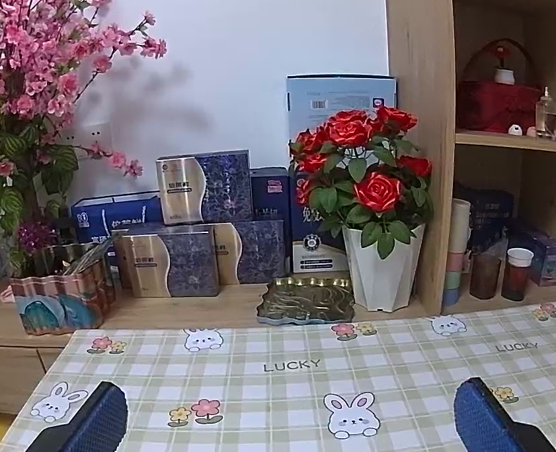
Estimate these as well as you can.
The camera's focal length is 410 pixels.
camera to the spot at (456,321) distance pls
(in centimetres) Leave out the unit.
=> 72.8
distance camera the spot at (153,287)
(in centimetres) Leave out the unit.
=> 95.6
How far is the spot at (456,321) to the spot at (445,216) (centimetres)? Leave out the unit.
=> 20.8
Distance of the spot at (160,118) from the lens (centimetres)? Leave out the unit.
=> 105.0
Could you figure out which of the spot at (445,216) and the spot at (490,223) is farther away?
=> spot at (490,223)
camera to the spot at (440,210) distance pls
(in centimetres) Leave out the unit.
=> 74.9
